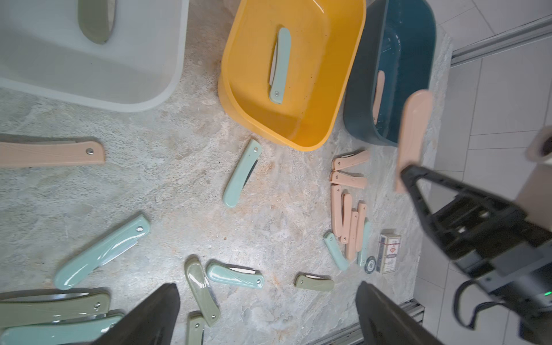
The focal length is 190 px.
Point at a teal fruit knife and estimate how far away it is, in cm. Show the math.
Position in the image: (119, 241)
Endpoints: (95, 244), (107, 262)
Size in pixels = √((107 - 95)² + (262 - 244)²) = 22 px
Actual size ≈ 2.3 cm
Distance from the camera = focal length · actual size / size in pixels = 190 · 2.3 / 22 = 19.9 cm
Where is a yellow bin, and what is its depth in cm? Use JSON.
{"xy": [325, 24], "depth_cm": 31.3}
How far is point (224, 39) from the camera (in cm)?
24.9
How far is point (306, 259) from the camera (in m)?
0.363
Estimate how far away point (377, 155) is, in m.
0.431
